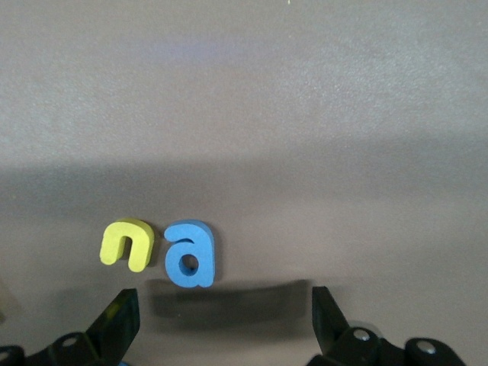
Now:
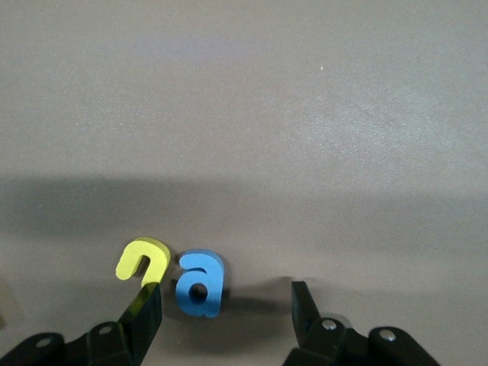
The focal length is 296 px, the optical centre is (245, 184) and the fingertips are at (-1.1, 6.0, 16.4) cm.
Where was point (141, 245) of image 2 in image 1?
[120, 227]
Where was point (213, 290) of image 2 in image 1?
[204, 259]
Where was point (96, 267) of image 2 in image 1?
[83, 252]
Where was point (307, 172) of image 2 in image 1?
[287, 122]
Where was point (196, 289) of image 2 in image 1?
[186, 260]
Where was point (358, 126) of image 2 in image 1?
[338, 63]
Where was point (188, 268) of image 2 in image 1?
[175, 240]
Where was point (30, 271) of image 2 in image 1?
[18, 263]
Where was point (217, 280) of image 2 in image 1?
[206, 249]
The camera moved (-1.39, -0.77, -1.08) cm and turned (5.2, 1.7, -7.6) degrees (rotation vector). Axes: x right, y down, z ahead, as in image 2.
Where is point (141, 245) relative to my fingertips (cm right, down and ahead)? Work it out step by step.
Match in image 1: (120, 227)
Lens distortion: small
Without the rotation = (120, 227) rotated by (-5.2, -1.7, 7.6) degrees = (101, 237)
Shift in x = 101 - 141 = -40 px
Pixels from centre = 101 - 245 = -144 px
Depth = (focal length * move right - pixels from centre * move ahead) / shift = (296 * (-1.39) - (-144) * (-1.08)) / (-40) = (-411.44 - 155.52) / (-40) = -566.96 / (-40) = 14.2 cm
Right of the camera = (x - centre x) * depth / focal length = (141 - 245) * 14.2 / 296 = -5.0 cm
Down from the camera = (y - centre y) * depth / focal length = (245 - 184) * 14.2 / 296 = 2.9 cm
Offset = (right, down, depth) - fingertips = (-5.0, 2.9, 14.2) - (-1.1, 6.0, 16.4) = (-3.9, -3.1, -2.2) cm
Between the fingers? no
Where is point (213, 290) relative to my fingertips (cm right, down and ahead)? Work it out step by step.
Match in image 1: (204, 259)
Lens distortion: small
Without the rotation = (204, 259) rotated by (-5.2, -1.7, 7.6) degrees = (182, 282)
Shift in x = 182 - 213 = -31 px
Pixels from centre = 182 - 245 = -63 px
Depth = (focal length * move right - pixels from centre * move ahead) / shift = (296 * (-1.39) - (-63) * (-1.08)) / (-31) = (-411.44 - 68.04) / (-31) = -479.48 / (-31) = 15.5 cm
Right of the camera = (x - centre x) * depth / focal length = (213 - 245) * 15.5 / 296 = -1.7 cm
Down from the camera = (y - centre y) * depth / focal length = (290 - 184) * 15.5 / 296 = 5.6 cm
Offset = (right, down, depth) - fingertips = (-1.7, 5.6, 15.5) - (-1.1, 6.0, 16.4) = (-0.6, -0.4, -0.9) cm
Between the fingers? yes
